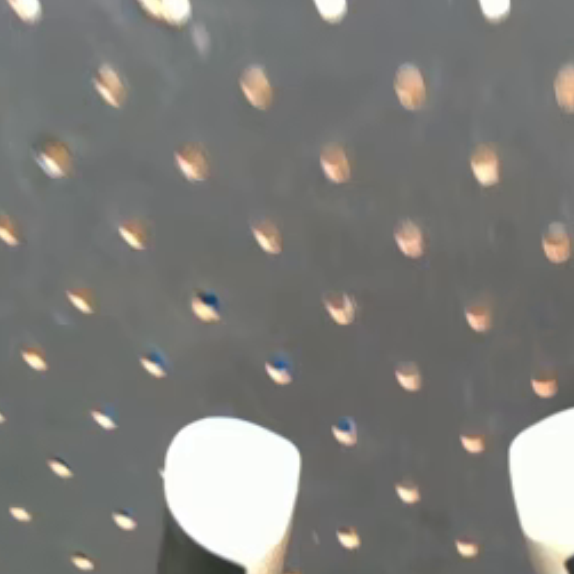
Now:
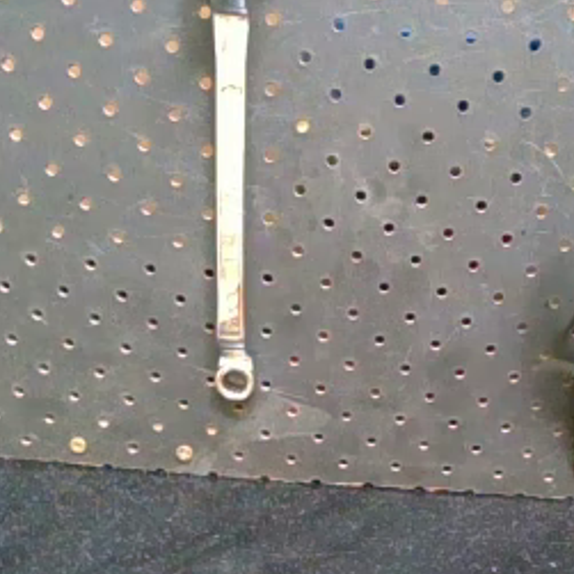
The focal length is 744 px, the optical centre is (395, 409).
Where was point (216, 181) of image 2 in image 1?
out of view
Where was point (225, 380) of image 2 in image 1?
out of view
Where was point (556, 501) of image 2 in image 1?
out of view
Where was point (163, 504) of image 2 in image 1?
out of view
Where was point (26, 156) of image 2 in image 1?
out of view
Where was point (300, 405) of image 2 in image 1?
out of view
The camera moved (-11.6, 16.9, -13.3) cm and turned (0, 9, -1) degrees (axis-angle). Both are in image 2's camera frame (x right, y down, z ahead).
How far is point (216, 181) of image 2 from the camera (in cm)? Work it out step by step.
Same point in image 1: out of view, so can't triangulate
Estimated depth ≈ 30.5 cm
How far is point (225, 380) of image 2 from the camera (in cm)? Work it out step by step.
Same point in image 1: out of view, so can't triangulate
Estimated depth ≈ 34.6 cm
